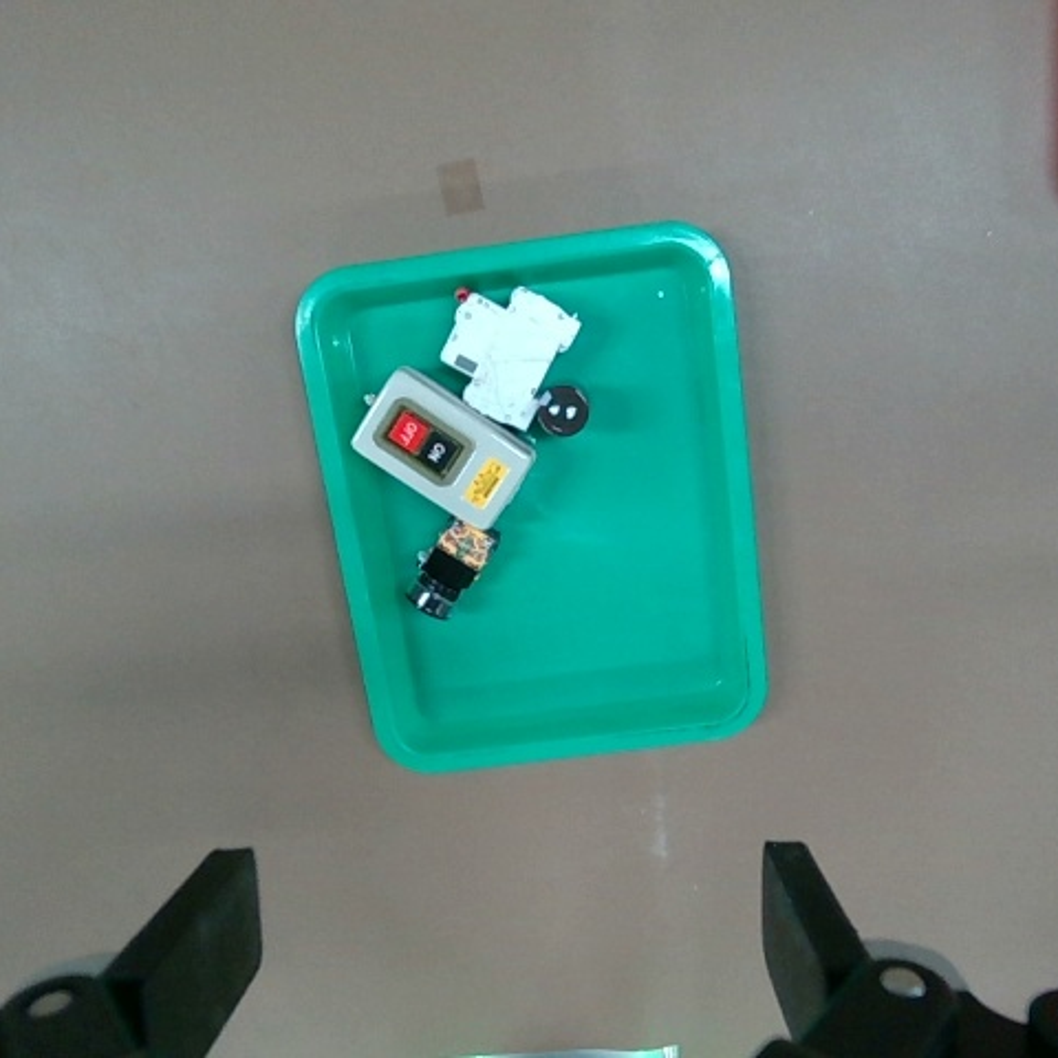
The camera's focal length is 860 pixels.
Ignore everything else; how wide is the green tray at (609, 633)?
About 260 millimetres.
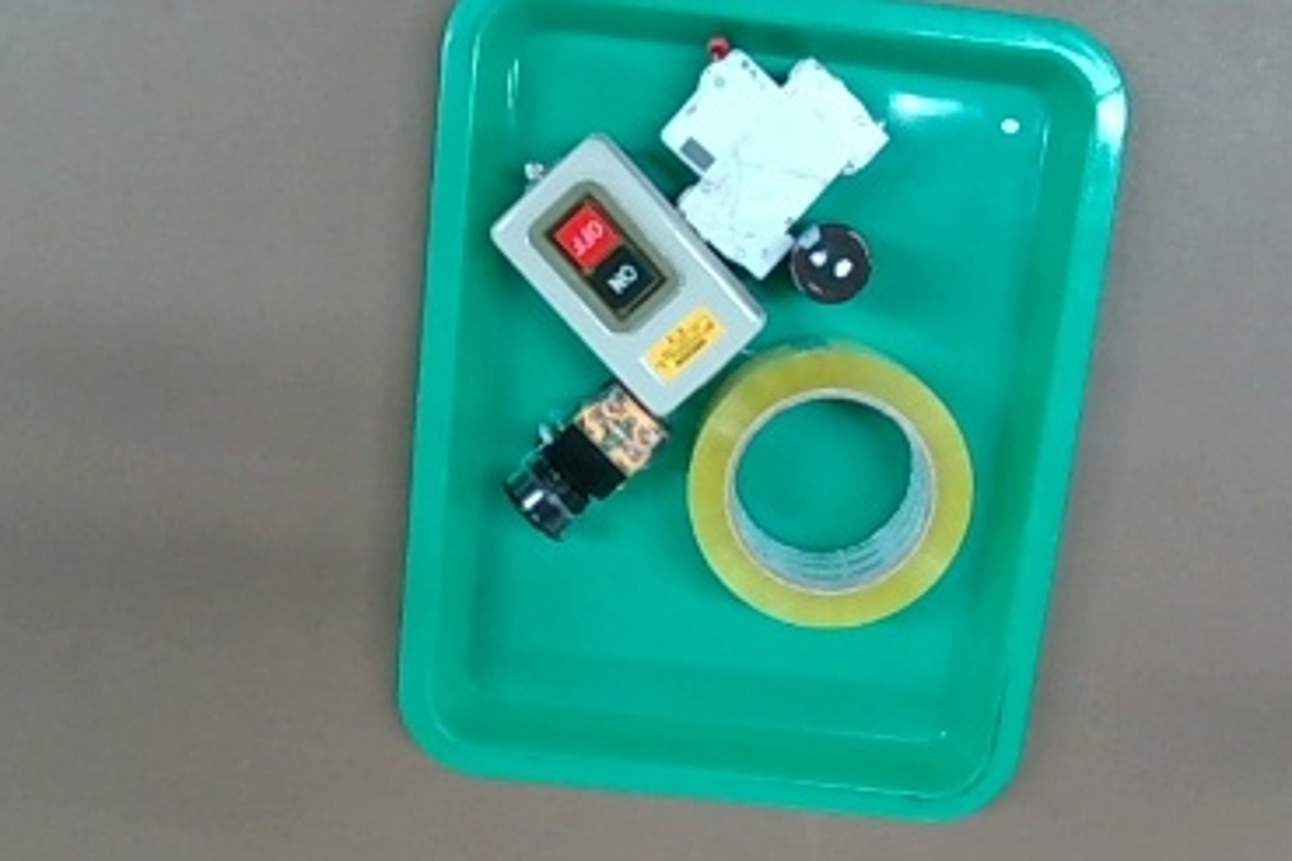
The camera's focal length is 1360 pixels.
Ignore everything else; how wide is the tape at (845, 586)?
About 109 millimetres.
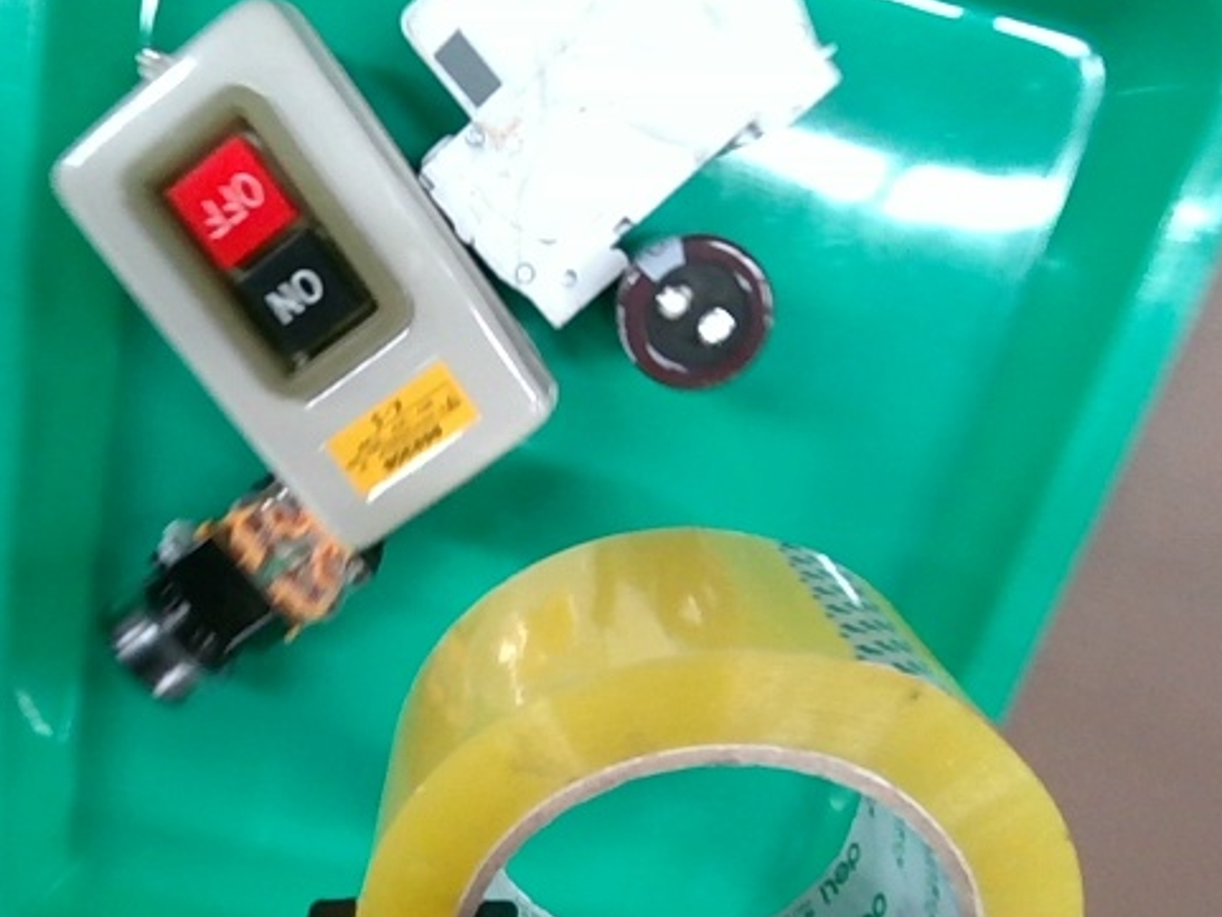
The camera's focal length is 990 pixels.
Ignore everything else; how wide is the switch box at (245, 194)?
About 56 millimetres.
